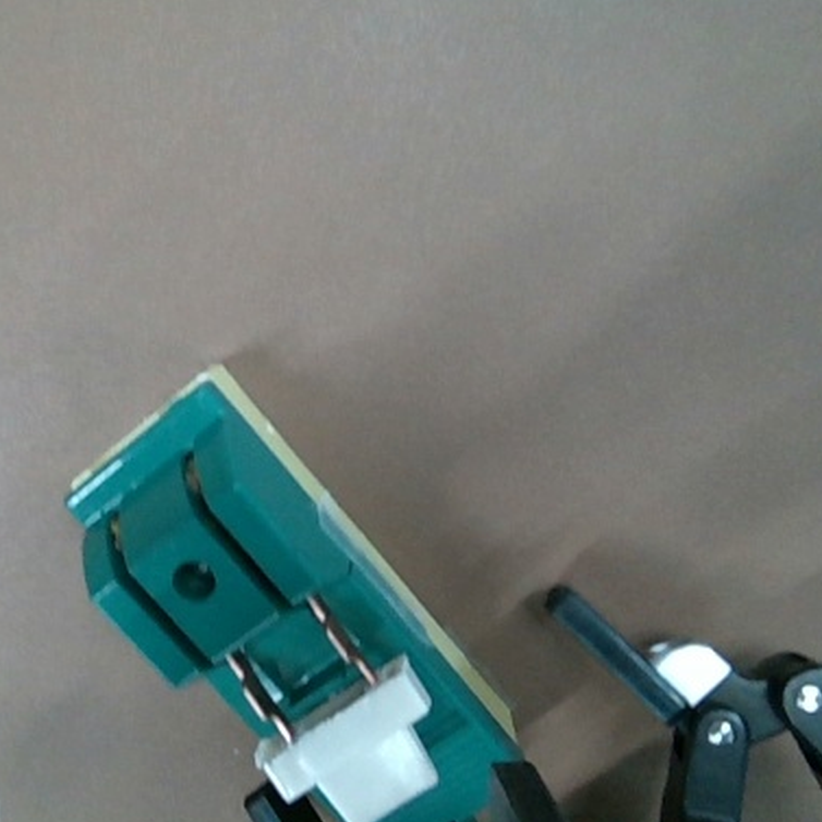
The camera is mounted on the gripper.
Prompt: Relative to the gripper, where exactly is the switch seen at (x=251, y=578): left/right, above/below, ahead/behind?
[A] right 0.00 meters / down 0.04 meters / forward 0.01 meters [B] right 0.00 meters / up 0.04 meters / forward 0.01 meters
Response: B

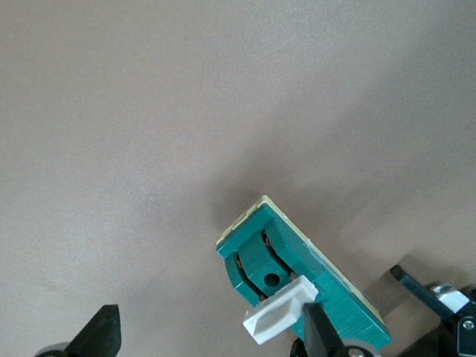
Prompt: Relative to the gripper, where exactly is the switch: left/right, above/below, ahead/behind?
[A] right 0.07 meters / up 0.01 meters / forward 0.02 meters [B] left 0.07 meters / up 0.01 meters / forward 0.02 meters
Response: A

